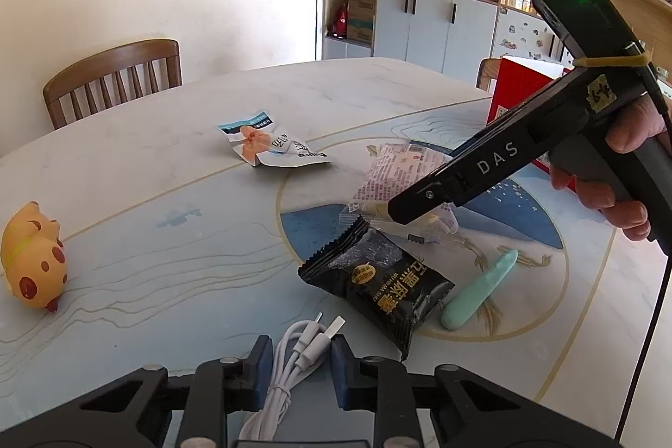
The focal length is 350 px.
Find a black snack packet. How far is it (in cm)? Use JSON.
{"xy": [380, 284], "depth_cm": 17.0}
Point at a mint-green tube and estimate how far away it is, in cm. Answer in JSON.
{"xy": [480, 288], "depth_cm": 19.2}
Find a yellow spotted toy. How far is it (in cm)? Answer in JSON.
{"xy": [33, 263], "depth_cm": 16.4}
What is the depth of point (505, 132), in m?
0.129
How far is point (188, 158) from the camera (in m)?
0.316
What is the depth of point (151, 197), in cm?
27.2
